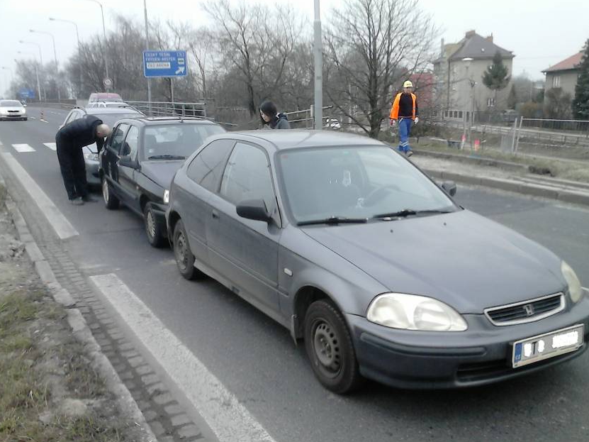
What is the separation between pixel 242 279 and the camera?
4.53m

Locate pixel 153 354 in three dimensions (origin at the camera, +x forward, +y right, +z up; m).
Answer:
(4.23, -1.06, -1.00)

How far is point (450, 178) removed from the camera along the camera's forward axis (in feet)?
39.0

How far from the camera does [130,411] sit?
3.29 meters

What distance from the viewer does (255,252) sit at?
426cm

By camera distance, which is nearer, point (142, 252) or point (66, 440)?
point (66, 440)

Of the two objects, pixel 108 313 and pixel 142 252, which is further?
pixel 142 252

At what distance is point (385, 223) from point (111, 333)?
2.43m

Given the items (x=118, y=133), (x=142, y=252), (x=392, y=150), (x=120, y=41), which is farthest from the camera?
(x=120, y=41)

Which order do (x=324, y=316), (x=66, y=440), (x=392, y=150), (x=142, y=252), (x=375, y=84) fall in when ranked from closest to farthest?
(x=66, y=440), (x=324, y=316), (x=392, y=150), (x=142, y=252), (x=375, y=84)

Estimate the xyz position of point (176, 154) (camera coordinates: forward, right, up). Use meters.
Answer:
(8.01, -1.68, 0.95)

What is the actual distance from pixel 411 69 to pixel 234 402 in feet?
57.3

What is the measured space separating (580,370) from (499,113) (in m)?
42.3

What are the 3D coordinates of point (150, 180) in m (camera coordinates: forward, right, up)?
(7.27, -1.86, 0.52)

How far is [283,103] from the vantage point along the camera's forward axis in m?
35.6

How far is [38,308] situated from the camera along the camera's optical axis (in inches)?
188

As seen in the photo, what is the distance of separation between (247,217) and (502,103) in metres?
81.2

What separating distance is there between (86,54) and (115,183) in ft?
209

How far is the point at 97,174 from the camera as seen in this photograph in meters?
10.9

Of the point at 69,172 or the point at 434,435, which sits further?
the point at 69,172

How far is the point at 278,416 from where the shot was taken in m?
3.33

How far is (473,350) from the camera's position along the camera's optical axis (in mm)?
2958

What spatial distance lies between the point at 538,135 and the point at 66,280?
41098mm
